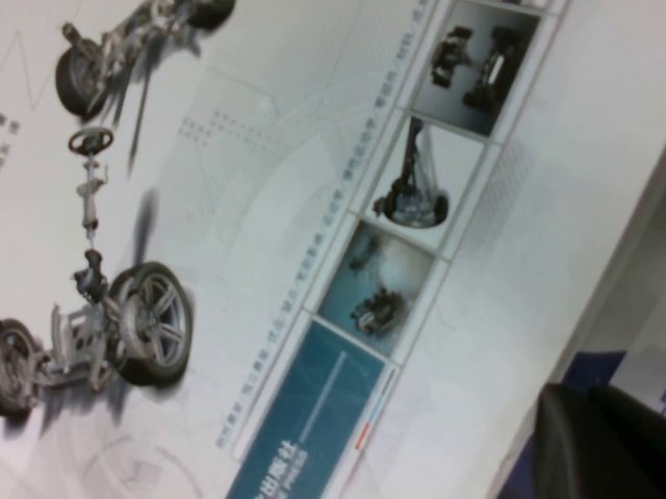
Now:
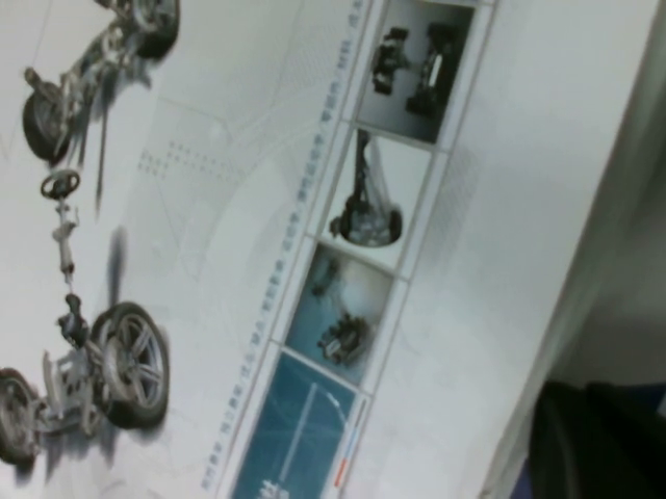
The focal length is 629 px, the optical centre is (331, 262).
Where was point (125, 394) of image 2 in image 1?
[142, 352]
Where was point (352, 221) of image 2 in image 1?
[397, 203]
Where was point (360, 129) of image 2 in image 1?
[414, 117]
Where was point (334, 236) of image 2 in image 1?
[377, 215]
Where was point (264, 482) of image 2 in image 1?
[283, 443]
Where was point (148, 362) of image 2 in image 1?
[170, 321]
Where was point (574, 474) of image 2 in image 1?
on the gripper
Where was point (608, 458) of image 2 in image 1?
on the gripper
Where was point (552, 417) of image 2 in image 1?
on the gripper
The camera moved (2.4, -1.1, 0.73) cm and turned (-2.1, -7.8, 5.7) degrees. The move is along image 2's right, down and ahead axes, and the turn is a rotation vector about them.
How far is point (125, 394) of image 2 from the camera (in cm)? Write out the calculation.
In image 1: (142, 352)
Lens distortion: small
With the camera's turn undone = (142, 352) rotated by (2.1, 7.8, -5.7) degrees = (241, 340)
Parallax in x = 241 - 125 = 116 px
Pixels from centre = 241 - 331 = -90 px
Depth = (focal length * move right - pixels from centre * move ahead) / parallax = (629 * 2.4 - (-90) * 0.73) / 116 = (1509.6 - (-65.7)) / 116 = 1575.3 / 116 = 13.6 cm
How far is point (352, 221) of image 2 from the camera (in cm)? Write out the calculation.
In image 1: (397, 203)
Lens distortion: small
With the camera's turn undone = (397, 203) rotated by (2.1, 7.8, -5.7) degrees = (478, 167)
Parallax in x = 478 - 352 = 126 px
Pixels from centre = 478 - 331 = 147 px
Depth = (focal length * move right - pixels from centre * move ahead) / parallax = (629 * 2.4 - 147 * 0.73) / 126 = (1509.6 - 107.31) / 126 = 1402.29 / 126 = 11.1 cm
